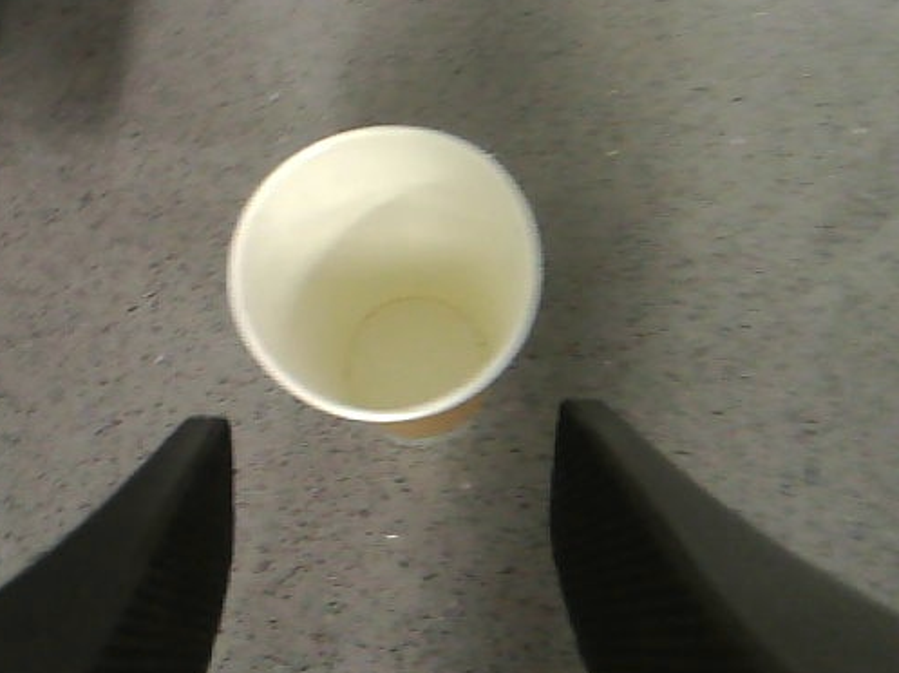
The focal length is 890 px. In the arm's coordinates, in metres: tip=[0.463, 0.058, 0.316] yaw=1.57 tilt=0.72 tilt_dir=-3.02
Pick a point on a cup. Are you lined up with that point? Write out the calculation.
Cup: at (386, 252)
Going straight down, the gripper lands at: (437, 524)
Gap right in the picture ≈ -0.016 m
Gap up in the picture ≈ 0.093 m
Picture right, in the arm's axes = (cos(yaw), sin(yaw)) = (cos(1.57), sin(1.57)) = (0.001, 1.000)
Picture up, in the arm's axes = (-sin(yaw), cos(yaw)) = (-1.000, 0.001)
Move = gap right × picture right + gap up × picture up = -0.016 × (0.001, 1.000) + 0.093 × (-1.000, 0.001) = (-0.093, -0.016) m
Target = tip + move = (0.463, 0.058) + (-0.093, -0.016) = (0.370, 0.042) m
Distance to move = √((-0.093)² + (-0.016)²) = 0.094 m
Lined up (within 0.02 m)? 0.094 ≥ 0.02, so no
